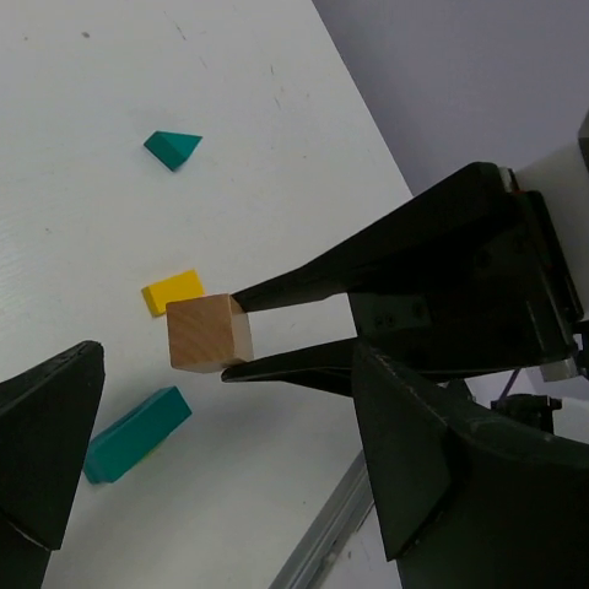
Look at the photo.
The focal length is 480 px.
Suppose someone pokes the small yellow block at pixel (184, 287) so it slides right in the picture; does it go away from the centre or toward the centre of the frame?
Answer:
Toward the centre
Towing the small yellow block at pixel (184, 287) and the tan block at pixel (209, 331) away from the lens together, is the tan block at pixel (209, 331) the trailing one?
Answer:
Yes
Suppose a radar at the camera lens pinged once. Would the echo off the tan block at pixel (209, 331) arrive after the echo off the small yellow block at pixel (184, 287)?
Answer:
No
